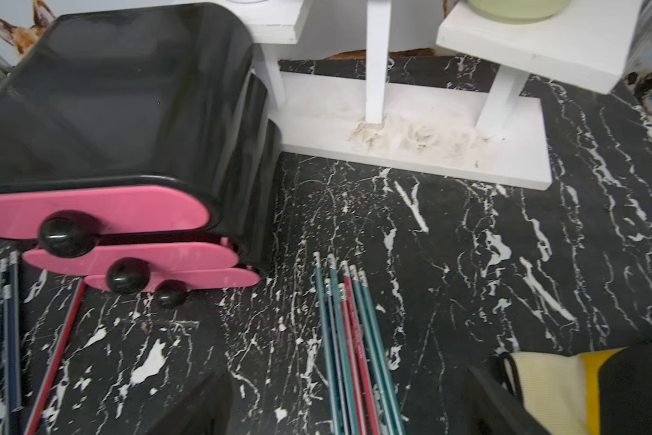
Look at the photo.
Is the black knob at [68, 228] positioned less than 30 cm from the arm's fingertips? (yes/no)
Yes.
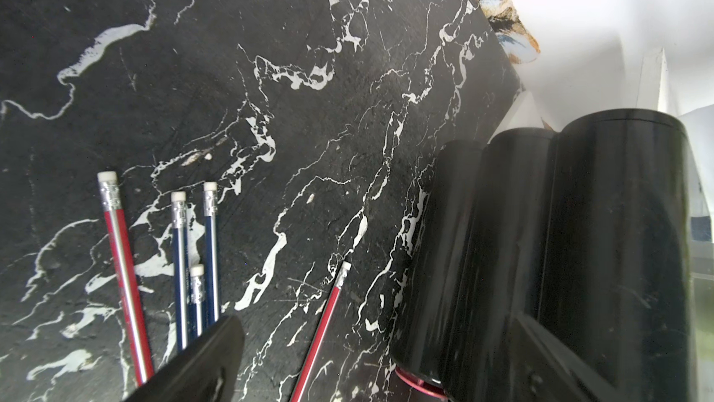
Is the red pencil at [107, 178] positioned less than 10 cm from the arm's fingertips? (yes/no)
No.
